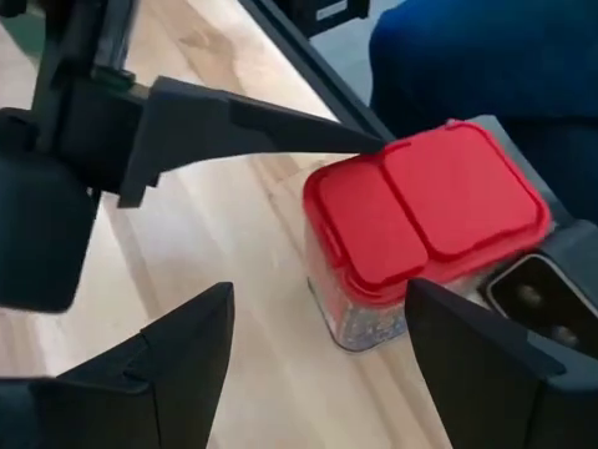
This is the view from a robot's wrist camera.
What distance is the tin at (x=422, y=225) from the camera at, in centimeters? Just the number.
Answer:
11.5
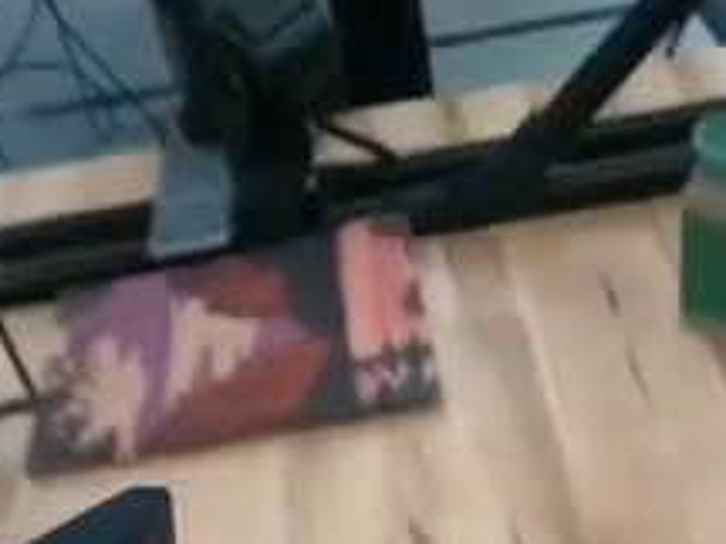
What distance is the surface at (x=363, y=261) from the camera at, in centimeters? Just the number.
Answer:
63.9
